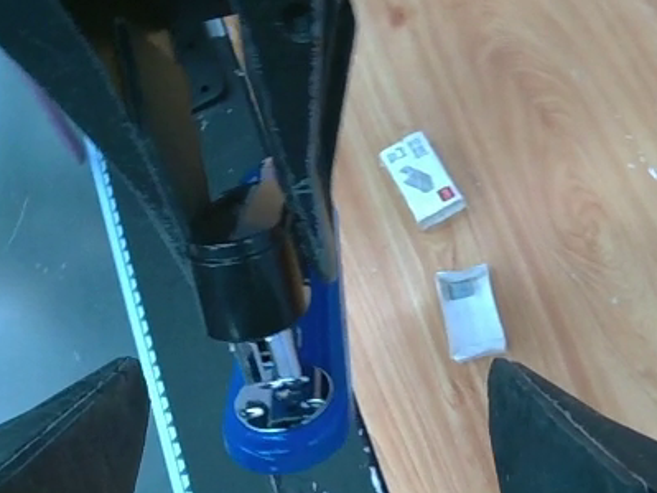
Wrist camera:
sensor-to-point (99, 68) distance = 15.0 cm
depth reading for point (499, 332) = 40.2 cm
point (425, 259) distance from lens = 44.1 cm
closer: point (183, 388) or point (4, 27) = Point (4, 27)
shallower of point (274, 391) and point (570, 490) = Point (570, 490)
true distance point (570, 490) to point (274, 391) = 9.8 cm
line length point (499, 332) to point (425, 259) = 6.7 cm
